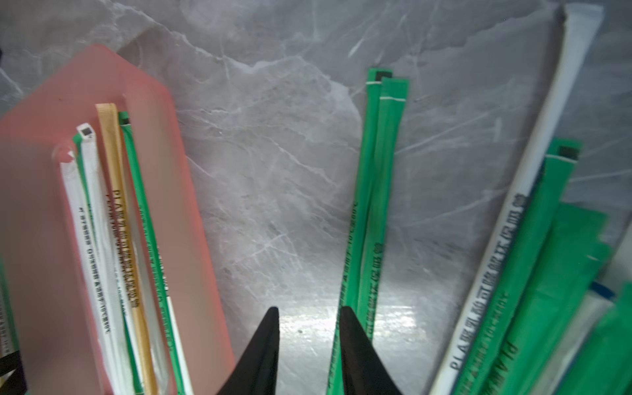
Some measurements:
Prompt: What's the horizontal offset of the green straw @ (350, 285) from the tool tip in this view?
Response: 2.3 cm to the right or so.

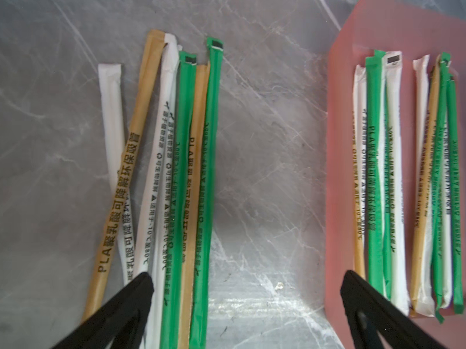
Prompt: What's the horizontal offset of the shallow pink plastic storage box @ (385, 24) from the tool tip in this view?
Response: 12.0 cm to the right or so.

